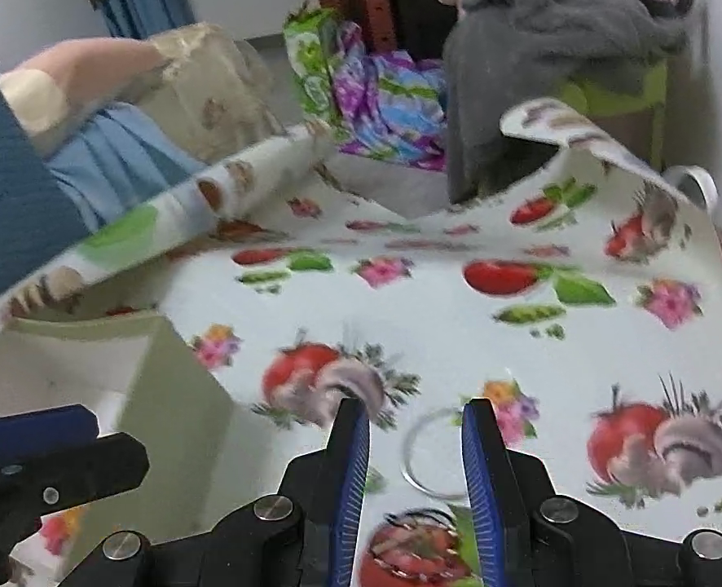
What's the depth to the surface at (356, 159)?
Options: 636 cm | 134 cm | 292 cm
134 cm
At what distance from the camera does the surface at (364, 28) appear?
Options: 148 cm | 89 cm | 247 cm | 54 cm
148 cm
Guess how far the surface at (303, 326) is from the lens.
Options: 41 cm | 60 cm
41 cm
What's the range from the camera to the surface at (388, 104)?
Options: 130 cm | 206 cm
130 cm
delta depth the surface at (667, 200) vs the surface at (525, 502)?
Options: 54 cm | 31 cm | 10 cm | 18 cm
31 cm
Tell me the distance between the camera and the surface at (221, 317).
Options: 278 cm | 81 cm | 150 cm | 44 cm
44 cm
